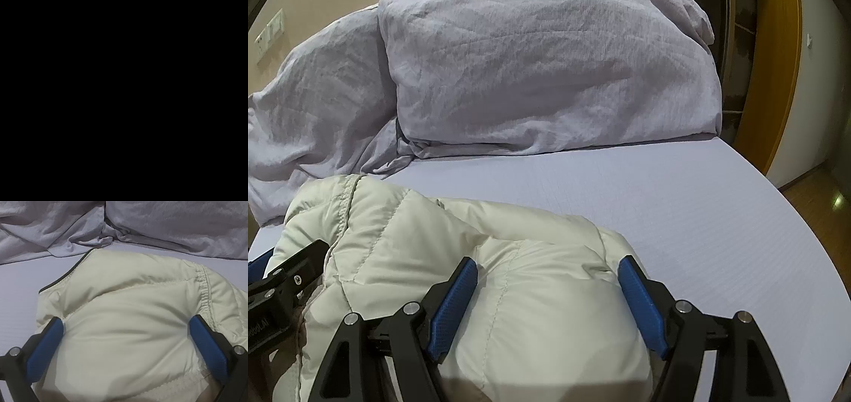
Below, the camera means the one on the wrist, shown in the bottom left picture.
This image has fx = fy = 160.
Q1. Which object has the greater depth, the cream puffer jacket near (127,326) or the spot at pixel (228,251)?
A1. The spot at pixel (228,251)

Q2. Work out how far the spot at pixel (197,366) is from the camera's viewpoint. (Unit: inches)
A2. ~4 in

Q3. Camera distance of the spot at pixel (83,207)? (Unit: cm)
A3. ~28 cm

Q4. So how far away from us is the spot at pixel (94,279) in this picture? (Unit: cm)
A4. ~12 cm

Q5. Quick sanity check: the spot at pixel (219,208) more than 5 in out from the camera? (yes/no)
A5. Yes

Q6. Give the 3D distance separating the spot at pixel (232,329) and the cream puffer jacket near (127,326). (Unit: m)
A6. ~0.08 m

